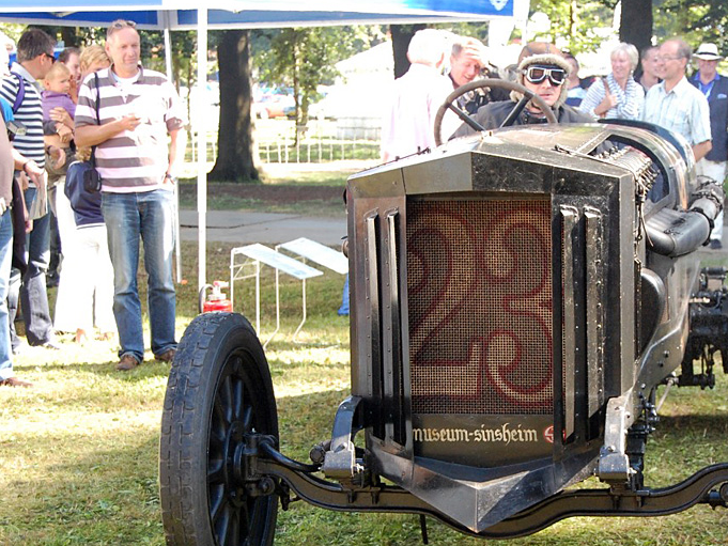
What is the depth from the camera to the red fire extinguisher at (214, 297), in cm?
787.1
